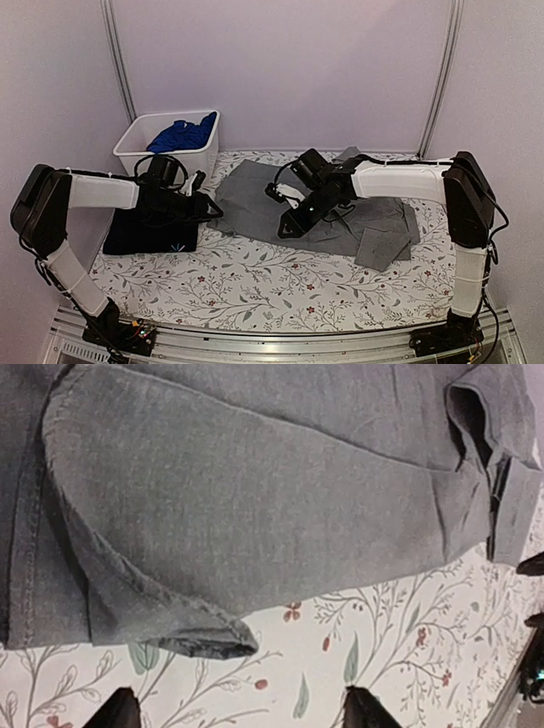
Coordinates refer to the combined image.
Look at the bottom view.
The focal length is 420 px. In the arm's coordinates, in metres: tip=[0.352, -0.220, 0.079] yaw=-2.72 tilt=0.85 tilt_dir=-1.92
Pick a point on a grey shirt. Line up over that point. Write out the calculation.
Grey shirt: at (221, 425)
Spot straight below the gripper: (119, 644)
Error right in the picture ≈ 0.038 m
Error up in the picture ≈ 0.090 m
Picture right, in the arm's axes = (cos(yaw), sin(yaw)) = (cos(-2.72), sin(-2.72)) = (-0.912, -0.409)
Picture up, in the arm's axes = (-sin(yaw), cos(yaw)) = (0.409, -0.912)
Move = error right * picture right + error up * picture up = 0.038 * (-0.912, -0.409) + 0.090 * (0.409, -0.912) = (0.002, -0.098) m
New position = tip + move = (0.352, -0.220) + (0.002, -0.098) = (0.354, -0.318) m
Length of the move = sqrt(0.002^2 + (-0.098)^2) = 0.098 m
Lined up before moving (within 0.02 m)? 0.098 >= 0.02, so no
